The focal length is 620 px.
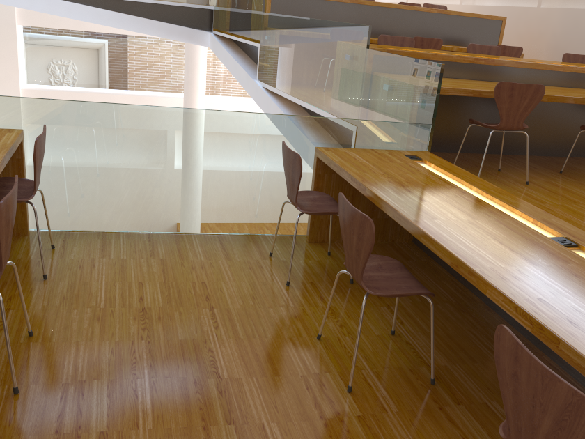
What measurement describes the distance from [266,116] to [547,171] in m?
2.46

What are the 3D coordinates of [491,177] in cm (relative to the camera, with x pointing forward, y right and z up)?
(444, 144, 31)

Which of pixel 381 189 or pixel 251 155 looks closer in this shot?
pixel 381 189

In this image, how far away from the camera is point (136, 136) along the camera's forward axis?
3.61m

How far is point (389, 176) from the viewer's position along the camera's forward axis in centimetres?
319

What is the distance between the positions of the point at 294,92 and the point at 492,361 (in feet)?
13.6

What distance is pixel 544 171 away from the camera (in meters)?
4.82

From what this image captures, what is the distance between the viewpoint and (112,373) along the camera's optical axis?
236 cm

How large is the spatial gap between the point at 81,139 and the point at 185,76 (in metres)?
9.16

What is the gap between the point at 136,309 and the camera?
287 centimetres

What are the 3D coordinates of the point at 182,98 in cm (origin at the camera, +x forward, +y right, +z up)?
(1421, -250, 274)

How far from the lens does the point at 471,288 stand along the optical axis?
3372 mm

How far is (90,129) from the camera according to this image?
3.55m

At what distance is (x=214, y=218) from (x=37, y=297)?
1242mm

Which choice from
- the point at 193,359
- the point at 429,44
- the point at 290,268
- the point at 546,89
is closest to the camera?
the point at 193,359

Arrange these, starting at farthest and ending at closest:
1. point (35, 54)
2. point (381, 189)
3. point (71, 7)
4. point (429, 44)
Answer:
point (35, 54) → point (71, 7) → point (429, 44) → point (381, 189)

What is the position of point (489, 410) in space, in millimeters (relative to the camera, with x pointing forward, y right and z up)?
(2319, 754, -730)

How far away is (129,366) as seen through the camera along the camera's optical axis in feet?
7.91

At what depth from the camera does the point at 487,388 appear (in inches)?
96.9

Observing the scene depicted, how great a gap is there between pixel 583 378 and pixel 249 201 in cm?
214

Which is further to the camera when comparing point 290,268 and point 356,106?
point 356,106

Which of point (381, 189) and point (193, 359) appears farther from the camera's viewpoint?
point (381, 189)

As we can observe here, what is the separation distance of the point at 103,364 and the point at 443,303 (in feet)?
5.64
